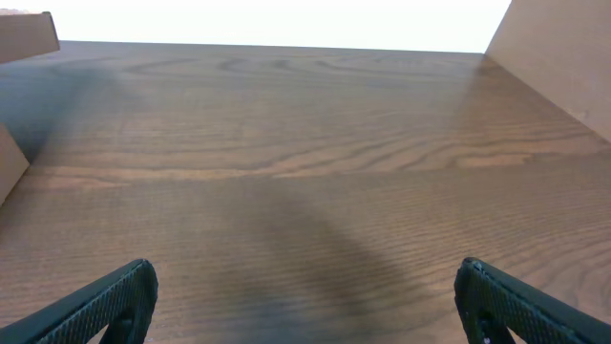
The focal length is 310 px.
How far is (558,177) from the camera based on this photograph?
1.239 feet

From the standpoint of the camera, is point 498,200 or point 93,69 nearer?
point 498,200

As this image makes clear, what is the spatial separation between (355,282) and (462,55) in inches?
23.34

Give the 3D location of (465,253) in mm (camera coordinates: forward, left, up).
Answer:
(281, -149, -76)

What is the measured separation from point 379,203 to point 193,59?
0.38m

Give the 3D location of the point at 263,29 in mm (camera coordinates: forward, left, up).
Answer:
(559, 70, 256)

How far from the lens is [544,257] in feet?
0.94

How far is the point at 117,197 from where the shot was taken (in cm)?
28.5

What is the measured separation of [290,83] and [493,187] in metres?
0.31

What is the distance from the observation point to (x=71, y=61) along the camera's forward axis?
457 mm

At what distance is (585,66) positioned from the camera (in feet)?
1.58

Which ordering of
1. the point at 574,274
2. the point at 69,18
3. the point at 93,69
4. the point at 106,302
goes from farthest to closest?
the point at 69,18, the point at 93,69, the point at 574,274, the point at 106,302

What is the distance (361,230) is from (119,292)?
0.23 m

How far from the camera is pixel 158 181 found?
0.30 metres

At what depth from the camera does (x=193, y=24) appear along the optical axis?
0.53 metres

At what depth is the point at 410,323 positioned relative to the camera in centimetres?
23.0

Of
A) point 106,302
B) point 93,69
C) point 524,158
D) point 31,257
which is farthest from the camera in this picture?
point 93,69

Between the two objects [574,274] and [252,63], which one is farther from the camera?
[252,63]

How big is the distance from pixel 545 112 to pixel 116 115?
25.06 inches

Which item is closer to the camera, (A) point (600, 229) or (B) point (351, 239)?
(B) point (351, 239)

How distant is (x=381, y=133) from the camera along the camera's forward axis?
0.41 meters

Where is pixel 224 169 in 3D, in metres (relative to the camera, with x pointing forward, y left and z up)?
(0.326, 0.082, 0.001)

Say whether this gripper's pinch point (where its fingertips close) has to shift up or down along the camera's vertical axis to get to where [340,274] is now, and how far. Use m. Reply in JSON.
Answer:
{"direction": "down", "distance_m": 0.050}

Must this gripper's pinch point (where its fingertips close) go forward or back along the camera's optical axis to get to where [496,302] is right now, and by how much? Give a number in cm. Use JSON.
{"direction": "back", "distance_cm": 1.9}

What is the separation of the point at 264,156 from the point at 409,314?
21.0 centimetres

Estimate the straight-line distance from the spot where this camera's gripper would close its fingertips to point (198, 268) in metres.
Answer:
0.17

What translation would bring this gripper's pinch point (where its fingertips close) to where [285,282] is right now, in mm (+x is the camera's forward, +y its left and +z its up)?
(149, 13, -53)
